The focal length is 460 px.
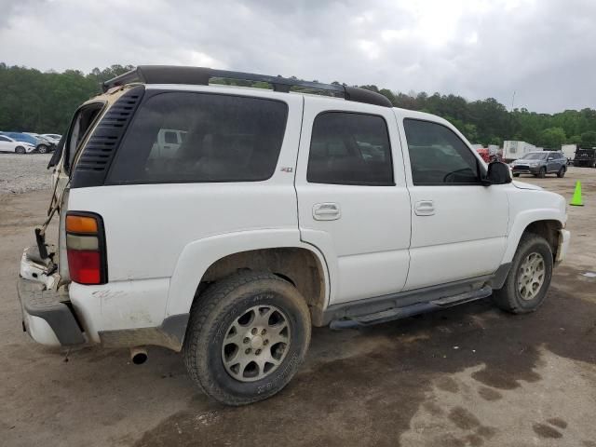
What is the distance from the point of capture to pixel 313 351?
3742 millimetres

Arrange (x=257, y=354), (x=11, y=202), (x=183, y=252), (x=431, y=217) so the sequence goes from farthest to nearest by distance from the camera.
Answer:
(x=11, y=202), (x=431, y=217), (x=257, y=354), (x=183, y=252)

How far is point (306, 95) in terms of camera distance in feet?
10.2

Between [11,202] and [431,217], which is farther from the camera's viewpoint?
[11,202]

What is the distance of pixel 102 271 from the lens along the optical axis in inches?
93.4

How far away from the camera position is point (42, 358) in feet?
11.6

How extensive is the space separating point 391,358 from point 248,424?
1.36m

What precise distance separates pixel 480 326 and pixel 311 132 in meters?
2.63

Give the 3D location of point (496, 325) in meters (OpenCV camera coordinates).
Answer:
(1.89, 0.97, 4.39)

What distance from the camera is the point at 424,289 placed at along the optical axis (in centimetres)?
369

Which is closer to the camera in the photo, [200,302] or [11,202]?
[200,302]

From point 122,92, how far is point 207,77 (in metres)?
0.50

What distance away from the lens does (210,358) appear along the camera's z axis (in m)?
2.73

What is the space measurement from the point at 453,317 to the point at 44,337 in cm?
361

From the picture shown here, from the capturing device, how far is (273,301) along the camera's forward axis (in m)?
2.88

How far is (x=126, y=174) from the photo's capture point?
7.97 feet

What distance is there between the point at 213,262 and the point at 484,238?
2.45 meters

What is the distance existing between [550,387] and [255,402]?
205 cm

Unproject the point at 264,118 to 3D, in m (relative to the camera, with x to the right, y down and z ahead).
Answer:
(-0.21, -0.65, 2.89)

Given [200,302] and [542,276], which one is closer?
[200,302]

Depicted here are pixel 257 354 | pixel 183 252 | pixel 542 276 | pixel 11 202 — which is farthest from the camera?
pixel 11 202

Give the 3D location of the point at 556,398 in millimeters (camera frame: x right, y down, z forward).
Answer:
(1730, 1169, 3102)

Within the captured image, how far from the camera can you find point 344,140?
10.5 ft
